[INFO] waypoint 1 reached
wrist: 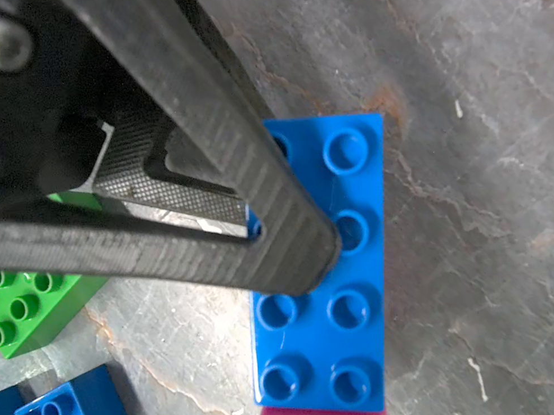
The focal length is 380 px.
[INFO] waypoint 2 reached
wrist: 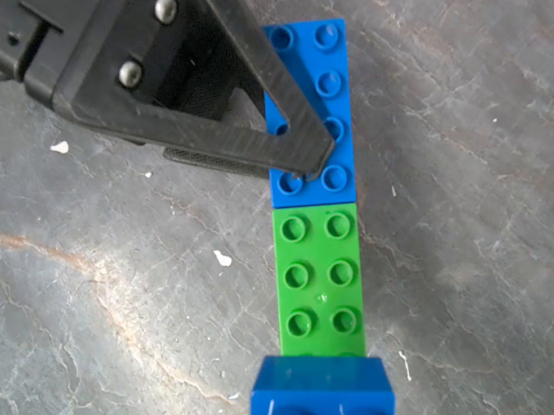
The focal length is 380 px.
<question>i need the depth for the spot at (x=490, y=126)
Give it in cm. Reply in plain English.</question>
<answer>Roughly 21.3 centimeters from the viewpoint.</answer>
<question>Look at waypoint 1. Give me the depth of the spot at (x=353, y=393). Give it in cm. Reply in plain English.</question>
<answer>Maybe 8.2 centimeters.</answer>
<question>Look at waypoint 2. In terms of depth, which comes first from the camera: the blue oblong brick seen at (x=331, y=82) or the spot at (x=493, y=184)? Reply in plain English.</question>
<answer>the blue oblong brick seen at (x=331, y=82)</answer>
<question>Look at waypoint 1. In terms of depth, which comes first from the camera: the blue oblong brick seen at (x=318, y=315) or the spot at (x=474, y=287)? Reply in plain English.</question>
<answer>It's the blue oblong brick seen at (x=318, y=315).</answer>
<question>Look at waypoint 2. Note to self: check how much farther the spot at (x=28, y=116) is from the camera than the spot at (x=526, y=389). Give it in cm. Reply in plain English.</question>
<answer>7.0 centimeters farther.</answer>
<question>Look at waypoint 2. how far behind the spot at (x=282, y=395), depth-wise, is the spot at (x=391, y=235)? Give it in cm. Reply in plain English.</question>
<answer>13.0 centimeters.</answer>
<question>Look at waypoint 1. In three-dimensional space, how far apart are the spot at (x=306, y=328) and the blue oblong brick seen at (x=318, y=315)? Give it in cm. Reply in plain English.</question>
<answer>About 0.4 centimeters apart.</answer>
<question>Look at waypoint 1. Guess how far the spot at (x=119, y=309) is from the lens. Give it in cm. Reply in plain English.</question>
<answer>17.3 centimeters.</answer>
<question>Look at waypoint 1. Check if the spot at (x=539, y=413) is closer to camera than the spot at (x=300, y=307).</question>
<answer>No.</answer>
